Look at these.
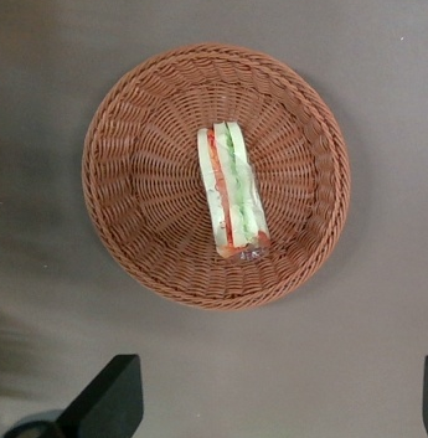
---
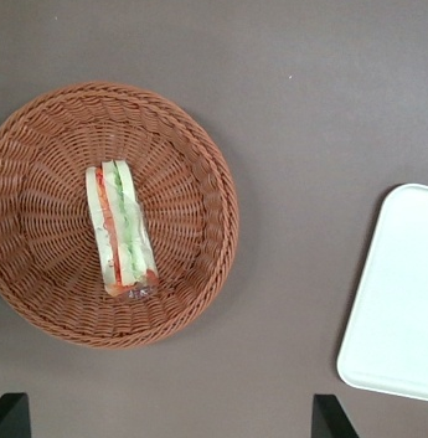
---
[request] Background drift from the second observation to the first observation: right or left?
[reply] right
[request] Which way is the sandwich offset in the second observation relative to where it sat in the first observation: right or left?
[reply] left
